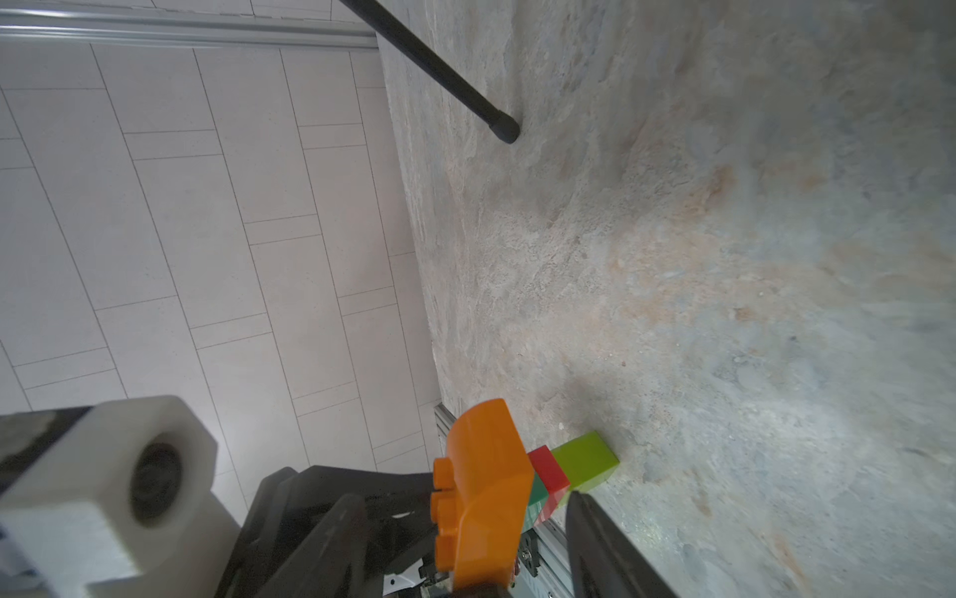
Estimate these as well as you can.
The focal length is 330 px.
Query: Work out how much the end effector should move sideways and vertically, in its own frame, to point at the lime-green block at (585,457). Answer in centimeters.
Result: 10.2 cm to the right and 13.9 cm down
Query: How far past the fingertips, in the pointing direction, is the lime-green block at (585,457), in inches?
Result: 5.6 in
